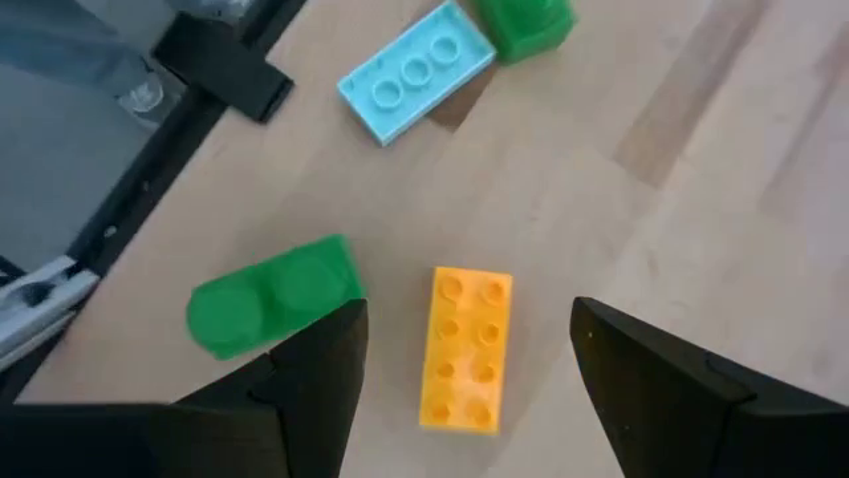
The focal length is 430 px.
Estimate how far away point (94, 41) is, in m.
0.191
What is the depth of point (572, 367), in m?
0.191
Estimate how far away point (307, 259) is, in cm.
15.6
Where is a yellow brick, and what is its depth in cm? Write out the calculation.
Position in the image: (466, 348)
Edge pixels: (457, 429), (474, 270)
Span in pixels = √((474 − 457)² + (429 − 270)²) = 160 px
Physical span ≈ 6.2 cm
Distance = focal length × physical span ÷ span in pixels = 430 × 6.2 ÷ 160 = 16.7 cm
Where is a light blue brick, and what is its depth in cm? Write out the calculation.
Position in the image: (414, 71)
Edge pixels: (358, 117), (475, 25)
Span in pixels = √((475 − 358)² + (117 − 25)²) = 149 px
Physical span ≈ 6.5 cm
Distance = focal length × physical span ÷ span in pixels = 430 × 6.5 ÷ 149 = 18.8 cm
